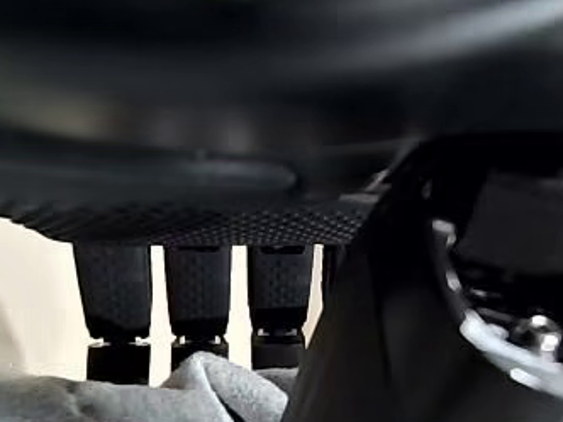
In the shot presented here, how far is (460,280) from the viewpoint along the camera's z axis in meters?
0.06

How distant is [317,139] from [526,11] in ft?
0.07

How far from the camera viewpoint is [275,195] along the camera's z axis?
69mm

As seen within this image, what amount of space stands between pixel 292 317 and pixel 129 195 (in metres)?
0.07

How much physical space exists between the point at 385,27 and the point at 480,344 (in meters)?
0.03

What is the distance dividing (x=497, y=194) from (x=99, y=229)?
0.194 ft

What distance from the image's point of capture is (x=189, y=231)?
86 millimetres

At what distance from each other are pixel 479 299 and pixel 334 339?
0.060 ft

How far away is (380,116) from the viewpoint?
0.06 meters

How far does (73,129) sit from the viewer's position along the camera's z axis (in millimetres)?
55

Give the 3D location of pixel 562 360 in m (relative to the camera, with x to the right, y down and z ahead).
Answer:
(0.031, 0.016, 0.056)

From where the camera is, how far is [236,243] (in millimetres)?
95

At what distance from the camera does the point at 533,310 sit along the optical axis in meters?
0.06

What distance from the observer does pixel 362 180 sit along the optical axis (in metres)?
0.07

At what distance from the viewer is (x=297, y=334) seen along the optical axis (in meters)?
0.13

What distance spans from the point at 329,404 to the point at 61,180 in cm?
4.4

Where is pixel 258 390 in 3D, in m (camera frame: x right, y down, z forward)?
(-0.005, 0.039, 0.106)

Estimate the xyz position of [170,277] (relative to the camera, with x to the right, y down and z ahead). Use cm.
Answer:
(-2.7, 1.6, 12.1)
